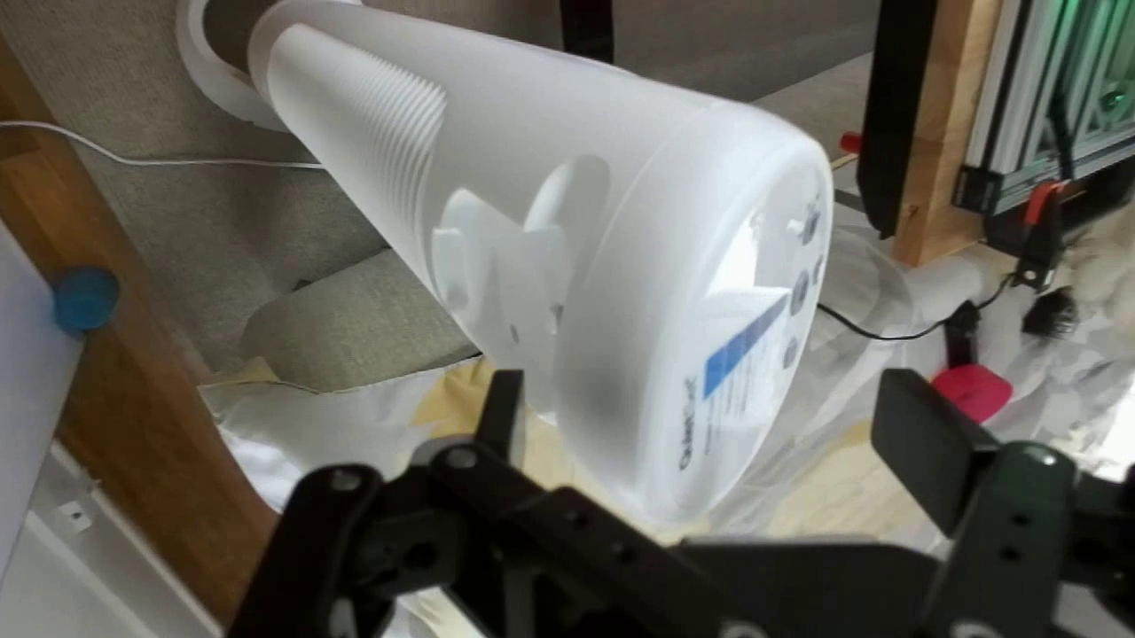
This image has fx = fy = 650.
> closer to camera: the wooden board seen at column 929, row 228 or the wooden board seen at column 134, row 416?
The wooden board seen at column 929, row 228 is nearer.
